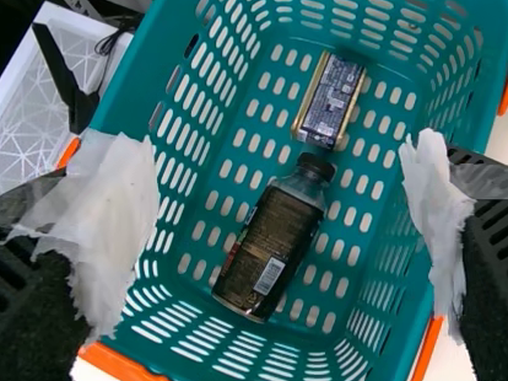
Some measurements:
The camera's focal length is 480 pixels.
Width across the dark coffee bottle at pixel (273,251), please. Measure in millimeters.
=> 59 mm or so.
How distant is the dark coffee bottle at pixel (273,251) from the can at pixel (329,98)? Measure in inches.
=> My estimate is 6.4 in.
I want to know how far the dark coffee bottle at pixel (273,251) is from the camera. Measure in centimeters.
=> Approximately 44.1 cm.
